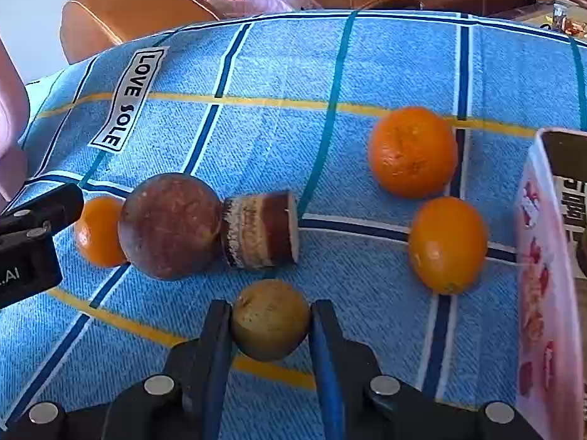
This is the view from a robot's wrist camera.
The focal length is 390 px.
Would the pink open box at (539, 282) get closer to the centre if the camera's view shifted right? Yes.
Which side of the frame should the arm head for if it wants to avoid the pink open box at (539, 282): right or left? Left.
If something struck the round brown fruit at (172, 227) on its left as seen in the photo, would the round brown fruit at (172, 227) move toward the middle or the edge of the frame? The middle.
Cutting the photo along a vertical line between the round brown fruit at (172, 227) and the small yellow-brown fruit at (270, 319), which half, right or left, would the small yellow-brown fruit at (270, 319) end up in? Right.
